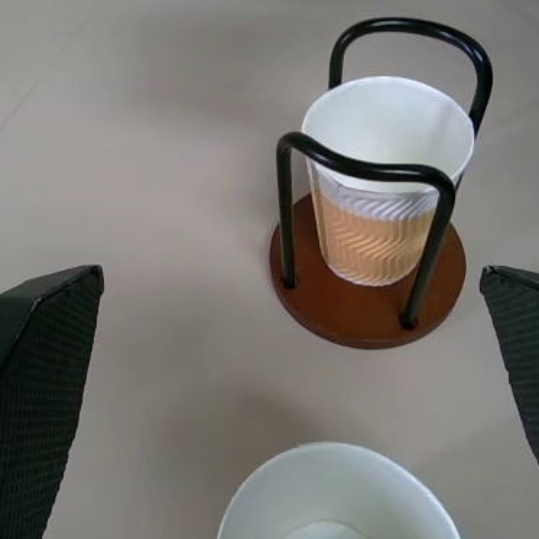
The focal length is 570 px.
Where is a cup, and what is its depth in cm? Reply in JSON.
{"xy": [328, 513], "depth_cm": 23.3}
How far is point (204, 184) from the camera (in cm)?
36.4
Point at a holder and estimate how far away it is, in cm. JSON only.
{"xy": [354, 315], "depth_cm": 29.5}
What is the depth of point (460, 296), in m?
0.30
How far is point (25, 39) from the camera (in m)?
0.48
